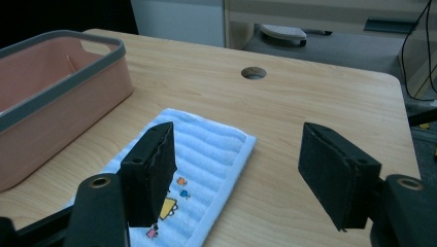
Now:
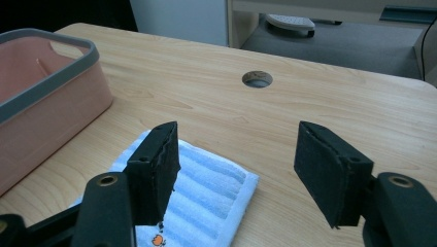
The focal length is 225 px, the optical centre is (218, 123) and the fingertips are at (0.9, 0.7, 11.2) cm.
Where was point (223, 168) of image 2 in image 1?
[228, 132]
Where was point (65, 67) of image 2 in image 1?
[96, 61]
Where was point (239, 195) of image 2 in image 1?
[241, 150]
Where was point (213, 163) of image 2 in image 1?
[221, 129]
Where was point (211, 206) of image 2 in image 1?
[220, 159]
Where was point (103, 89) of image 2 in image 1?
[127, 79]
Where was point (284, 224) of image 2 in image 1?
[276, 172]
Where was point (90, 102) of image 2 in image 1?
[117, 88]
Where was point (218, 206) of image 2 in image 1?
[225, 158]
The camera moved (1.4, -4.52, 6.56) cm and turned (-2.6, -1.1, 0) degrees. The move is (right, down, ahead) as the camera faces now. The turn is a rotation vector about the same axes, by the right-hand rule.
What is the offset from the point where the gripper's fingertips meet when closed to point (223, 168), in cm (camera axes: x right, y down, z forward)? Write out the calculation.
Match in image 1: (228, 132)
Lens distortion: small
Without the rotation = (228, 132) rotated by (2.6, 1.1, 0) degrees = (232, 122)
Disparity in y = 122 − 168 = -46 px
Pixels from centre = 122 − 123 = -1 px
Depth = (focal length × move down − pixels from centre × move ahead) ÷ disparity = (225 × (-4.52) − (-1) × 6.56) ÷ (-46) = (-1017 − (-6.56)) ÷ (-46) = -1010.44 ÷ (-46) = 22.0 cm
Right of the camera = (x − centre x) × depth ÷ focal length = (223 − 218) × 22.0 ÷ 225 = 0.5 cm
Down from the camera = (y − centre y) × depth ÷ focal length = (168 − 123) × 22.0 ÷ 225 = 4.4 cm
From the fingertips = (right, down, depth) − fingertips = (0.5, 4.4, 22.0) − (0.9, 0.7, 11.2) = (-0.4, 3.7, 10.8) cm
Between the fingers? no
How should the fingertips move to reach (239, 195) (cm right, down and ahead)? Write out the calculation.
Match in image 1: (241, 150)
Lens distortion: small
Without the rotation = (241, 150) rotated by (2.6, 1.1, 0) degrees = (245, 140)
Disparity in y = 140 − 195 = -55 px
Pixels from centre = 140 − 123 = 17 px
Depth = (focal length × move down − pixels from centre × move ahead) ÷ disparity = (225 × (-4.52) − 17 × 6.56) ÷ (-55) = (-1017 − 111.52) ÷ (-55) = -1128.52 ÷ (-55) = 20.5 cm
Right of the camera = (x − centre x) × depth ÷ focal length = (239 − 218) × 20.5 ÷ 225 = 1.9 cm
Down from the camera = (y − centre y) × depth ÷ focal length = (195 − 123) × 20.5 ÷ 225 = 6.6 cm
From the fingertips = (right, down, depth) − fingertips = (1.9, 6.6, 20.5) − (0.9, 0.7, 11.2) = (1.0, 5.9, 9.3) cm
Between the fingers? no
